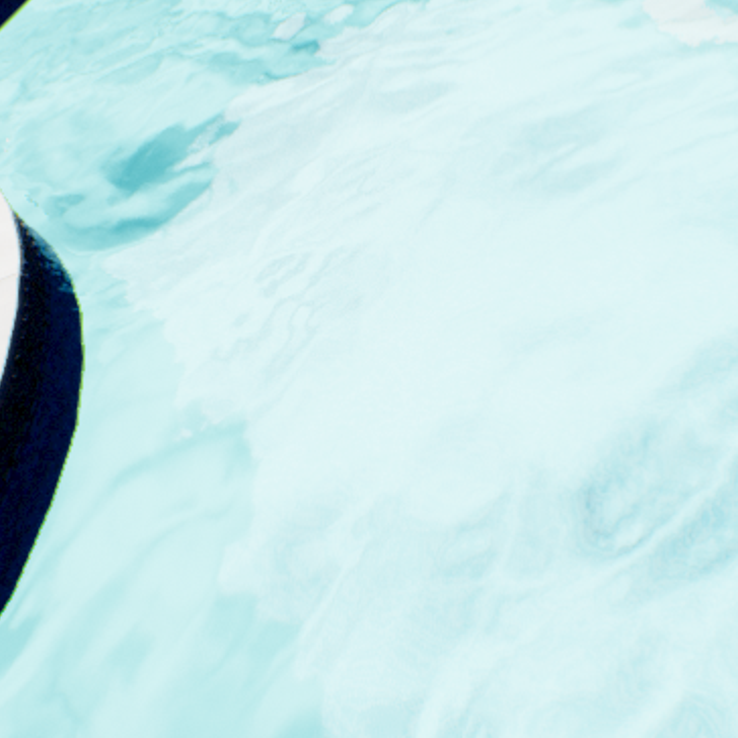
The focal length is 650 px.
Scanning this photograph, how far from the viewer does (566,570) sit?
463cm

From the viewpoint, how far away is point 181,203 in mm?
7657

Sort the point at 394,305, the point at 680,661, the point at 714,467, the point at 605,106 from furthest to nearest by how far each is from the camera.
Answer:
the point at 605,106, the point at 394,305, the point at 714,467, the point at 680,661

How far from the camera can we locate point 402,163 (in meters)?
6.93

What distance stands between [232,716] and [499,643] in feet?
6.41

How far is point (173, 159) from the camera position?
8.12 meters

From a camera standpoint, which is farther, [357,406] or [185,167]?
[185,167]

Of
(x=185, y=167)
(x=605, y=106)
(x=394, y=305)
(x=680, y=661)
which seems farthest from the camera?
(x=185, y=167)

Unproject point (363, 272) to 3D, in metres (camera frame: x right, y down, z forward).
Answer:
(-0.05, -0.99, 6.37)

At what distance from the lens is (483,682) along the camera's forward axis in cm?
448

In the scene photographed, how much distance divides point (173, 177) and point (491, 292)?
14.7ft

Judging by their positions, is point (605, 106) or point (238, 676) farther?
point (605, 106)

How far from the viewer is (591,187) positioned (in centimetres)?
606

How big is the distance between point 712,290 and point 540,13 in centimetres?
438

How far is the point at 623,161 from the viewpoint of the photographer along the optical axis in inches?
240

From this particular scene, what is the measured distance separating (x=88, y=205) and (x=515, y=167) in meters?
5.36

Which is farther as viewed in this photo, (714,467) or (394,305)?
(394,305)

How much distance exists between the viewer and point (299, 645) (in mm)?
4926

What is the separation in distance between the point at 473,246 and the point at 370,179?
1.57 meters

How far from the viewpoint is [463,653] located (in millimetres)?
4585

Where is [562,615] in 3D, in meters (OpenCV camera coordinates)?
(1.30, 1.62, 4.51)

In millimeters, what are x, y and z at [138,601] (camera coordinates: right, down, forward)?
(-1556, 1541, 4610)

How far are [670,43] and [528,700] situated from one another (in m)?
6.47
